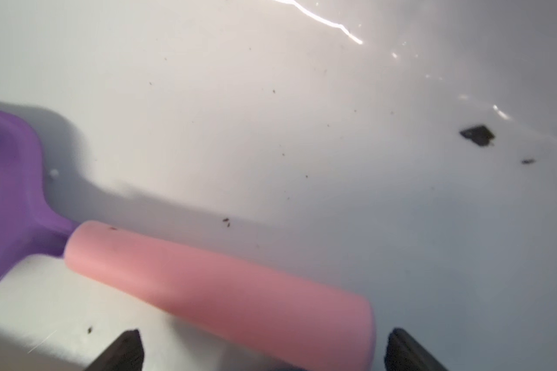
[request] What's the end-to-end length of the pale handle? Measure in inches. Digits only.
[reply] 4.0
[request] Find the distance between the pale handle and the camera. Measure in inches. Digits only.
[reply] 3.5
